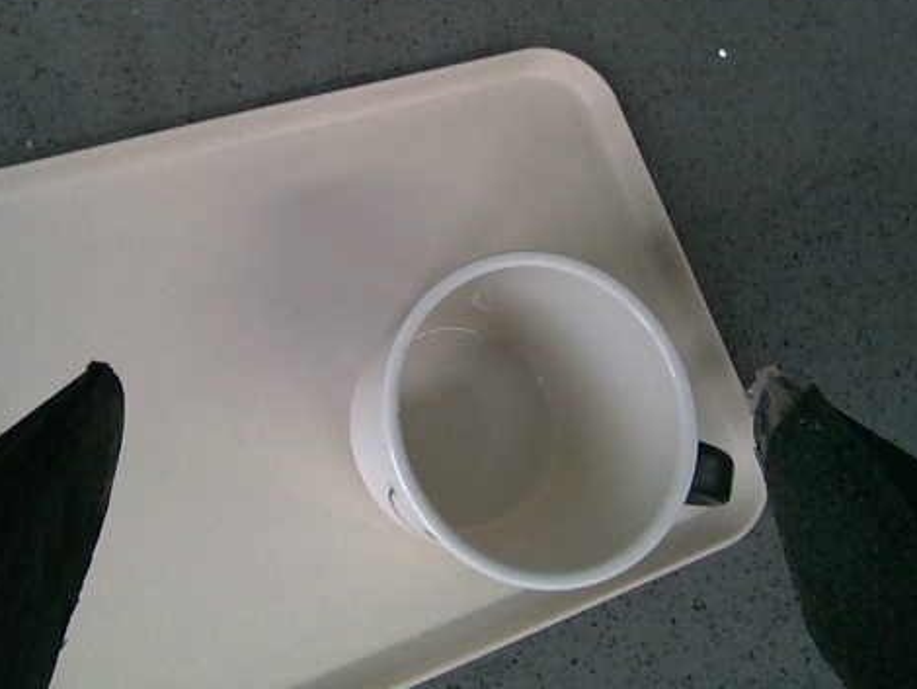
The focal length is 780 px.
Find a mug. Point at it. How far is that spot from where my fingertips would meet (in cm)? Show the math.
Where the fingertips would meet: pixel (429, 396), depth ≈ 10.2 cm
Mug: pixel (525, 420), depth ≈ 30.5 cm
Forward = object depth - fingertip depth = 30.5 - 10.2 = 20.3 cm
Right of the fingertips ≈ 5.6 cm
Down from the fingertips ≈ 5.2 cm
Total distance = √(forward² + right² + down²) = √(20.3² + 5.6² + 5.2²) = 21.7 cm
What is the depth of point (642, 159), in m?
0.360
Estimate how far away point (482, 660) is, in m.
0.278
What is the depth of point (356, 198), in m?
0.326
